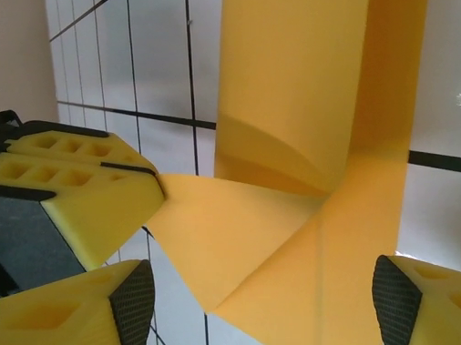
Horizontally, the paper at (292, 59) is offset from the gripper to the right.
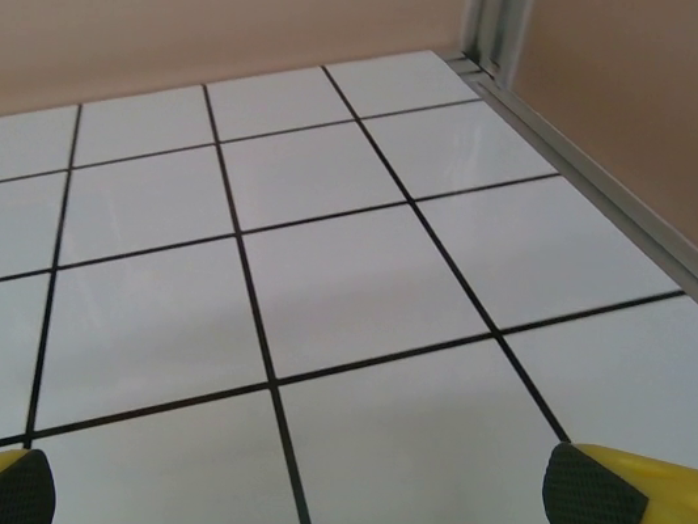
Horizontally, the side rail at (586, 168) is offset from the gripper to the right.
